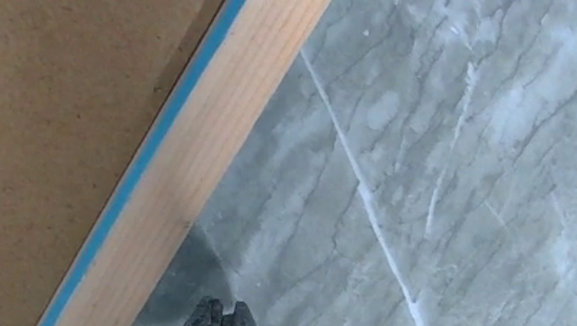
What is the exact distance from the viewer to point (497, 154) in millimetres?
174

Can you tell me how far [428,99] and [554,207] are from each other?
0.060 m

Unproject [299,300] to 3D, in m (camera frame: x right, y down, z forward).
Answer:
(0.003, 0.037, 0.161)

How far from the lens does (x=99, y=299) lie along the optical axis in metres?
0.121

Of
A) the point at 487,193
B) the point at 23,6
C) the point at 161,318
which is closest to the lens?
the point at 23,6

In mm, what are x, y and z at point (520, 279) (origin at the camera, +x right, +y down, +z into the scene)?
(71, 36, 191)

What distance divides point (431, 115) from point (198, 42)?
6.6cm

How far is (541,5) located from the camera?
0.542 feet

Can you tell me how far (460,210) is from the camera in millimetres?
174

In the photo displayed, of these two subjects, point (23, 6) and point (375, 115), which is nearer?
point (23, 6)

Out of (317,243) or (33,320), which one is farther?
(317,243)

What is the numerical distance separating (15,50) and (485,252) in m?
0.136

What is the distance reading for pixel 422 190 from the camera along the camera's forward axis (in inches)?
6.58

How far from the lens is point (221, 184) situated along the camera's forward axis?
0.472 feet

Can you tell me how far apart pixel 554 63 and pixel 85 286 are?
0.133 metres

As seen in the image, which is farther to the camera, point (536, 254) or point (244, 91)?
point (536, 254)

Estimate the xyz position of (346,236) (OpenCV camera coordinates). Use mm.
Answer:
(15, 19, 162)

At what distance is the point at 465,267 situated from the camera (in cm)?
18.1

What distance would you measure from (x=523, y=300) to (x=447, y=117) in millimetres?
71

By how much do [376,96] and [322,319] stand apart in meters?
0.061

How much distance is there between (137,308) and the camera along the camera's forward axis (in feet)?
0.407

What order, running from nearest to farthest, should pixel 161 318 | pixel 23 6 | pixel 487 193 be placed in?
pixel 23 6 < pixel 161 318 < pixel 487 193

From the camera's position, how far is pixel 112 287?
0.398ft
